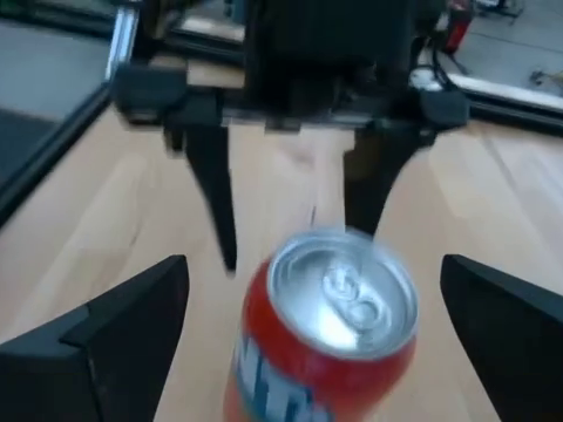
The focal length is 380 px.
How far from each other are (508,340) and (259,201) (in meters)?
0.275

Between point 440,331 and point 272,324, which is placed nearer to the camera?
point 272,324

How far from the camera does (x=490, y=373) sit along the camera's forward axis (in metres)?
0.088

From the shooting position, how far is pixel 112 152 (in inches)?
14.12

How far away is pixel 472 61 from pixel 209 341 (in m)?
4.042

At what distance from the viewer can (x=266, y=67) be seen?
0.183m

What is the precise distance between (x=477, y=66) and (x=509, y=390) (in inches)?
158.30

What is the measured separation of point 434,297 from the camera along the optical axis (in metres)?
0.300

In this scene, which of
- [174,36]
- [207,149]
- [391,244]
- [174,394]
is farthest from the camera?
[174,36]

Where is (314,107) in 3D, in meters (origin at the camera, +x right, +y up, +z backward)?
(0.017, 0.054, -0.200)

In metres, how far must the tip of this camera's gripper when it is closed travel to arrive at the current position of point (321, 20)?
0.096

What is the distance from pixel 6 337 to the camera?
0.707 feet

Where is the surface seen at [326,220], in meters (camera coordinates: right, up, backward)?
(0.040, -0.009, -0.344)

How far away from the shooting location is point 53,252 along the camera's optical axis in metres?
0.264

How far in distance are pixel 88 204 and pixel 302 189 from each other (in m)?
0.188

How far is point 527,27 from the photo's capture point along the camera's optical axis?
4483mm

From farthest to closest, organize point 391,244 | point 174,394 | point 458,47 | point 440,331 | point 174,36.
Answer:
point 458,47 > point 174,36 > point 391,244 > point 440,331 > point 174,394

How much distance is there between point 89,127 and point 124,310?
36.8 centimetres

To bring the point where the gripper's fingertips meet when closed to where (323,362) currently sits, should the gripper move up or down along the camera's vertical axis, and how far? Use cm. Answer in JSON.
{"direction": "down", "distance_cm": 2.7}

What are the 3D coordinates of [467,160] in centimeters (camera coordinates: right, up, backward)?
(23.4, 6.4, -48.1)

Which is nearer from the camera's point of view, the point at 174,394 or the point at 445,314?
the point at 174,394

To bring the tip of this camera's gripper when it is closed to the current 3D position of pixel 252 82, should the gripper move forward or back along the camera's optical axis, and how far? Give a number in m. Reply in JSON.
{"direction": "forward", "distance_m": 0.084}

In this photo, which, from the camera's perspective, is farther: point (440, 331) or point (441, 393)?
point (440, 331)

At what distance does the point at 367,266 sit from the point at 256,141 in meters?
0.302

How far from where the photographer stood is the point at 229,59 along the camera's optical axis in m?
0.548

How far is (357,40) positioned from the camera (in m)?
0.142

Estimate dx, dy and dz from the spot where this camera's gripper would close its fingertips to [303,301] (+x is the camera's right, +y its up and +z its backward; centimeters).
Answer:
(-0.2, -1.1, -1.5)
